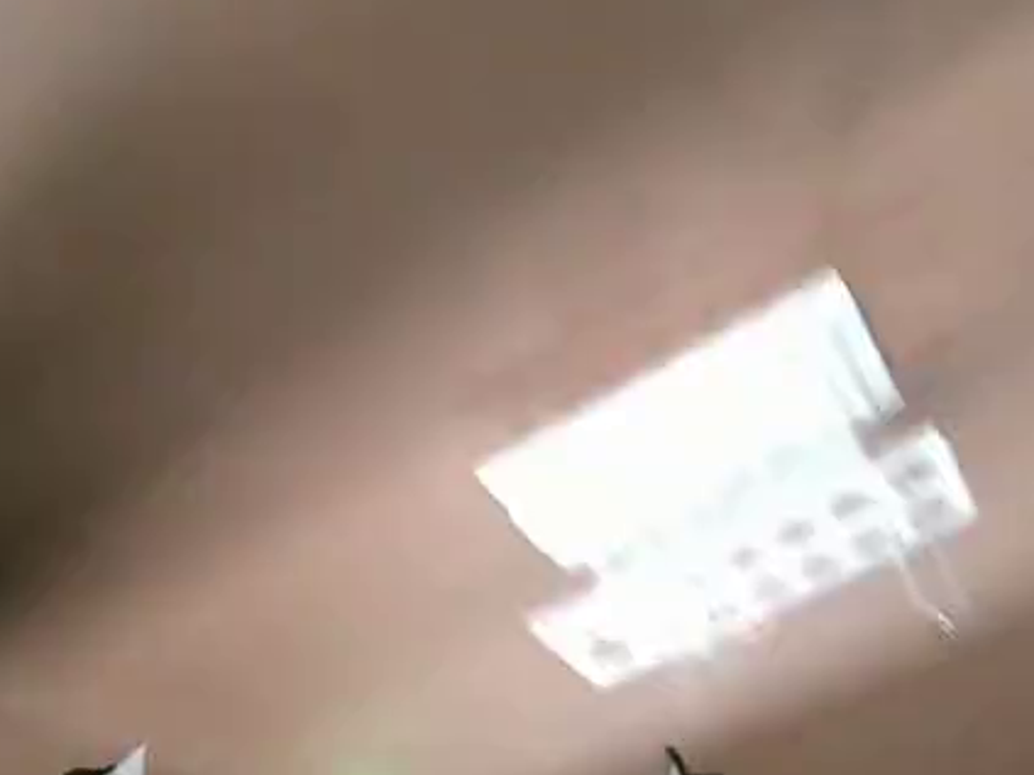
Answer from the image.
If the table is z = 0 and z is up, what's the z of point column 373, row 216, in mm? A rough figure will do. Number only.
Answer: 0
